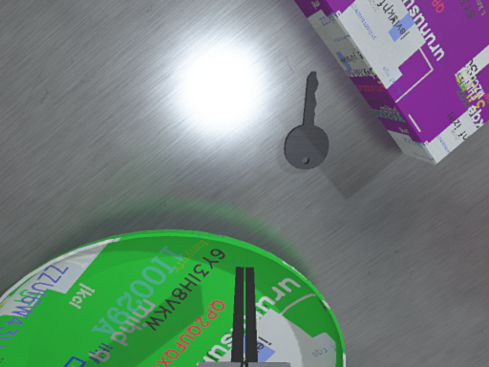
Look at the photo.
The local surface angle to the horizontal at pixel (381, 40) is 0 deg.
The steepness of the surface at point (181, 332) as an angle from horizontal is 0 deg.
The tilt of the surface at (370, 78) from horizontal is 89 deg.
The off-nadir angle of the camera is 20 deg.
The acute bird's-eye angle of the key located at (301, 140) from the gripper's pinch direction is 83 deg.
